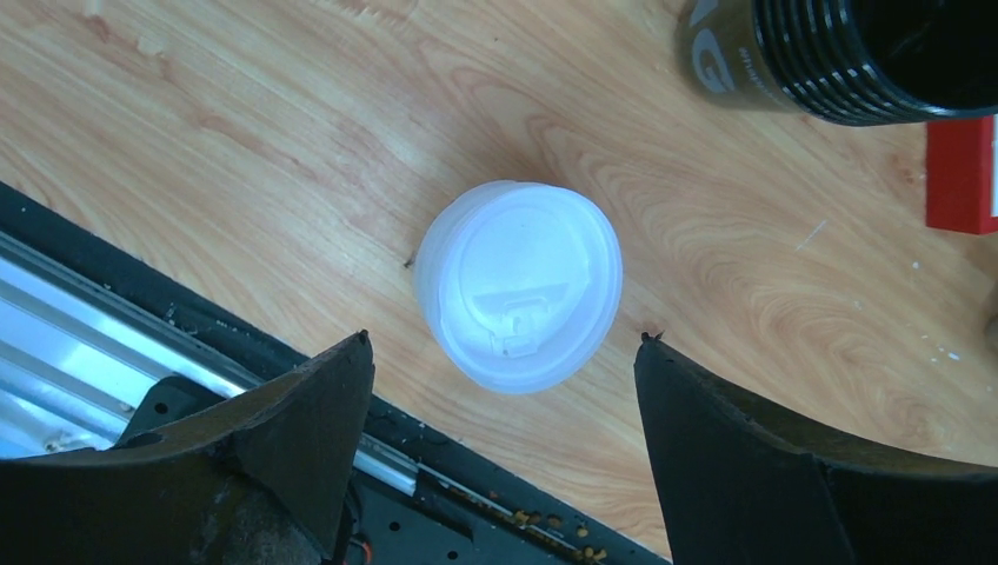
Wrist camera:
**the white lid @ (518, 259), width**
about 93 millimetres

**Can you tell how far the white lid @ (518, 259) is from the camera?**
about 223 millimetres

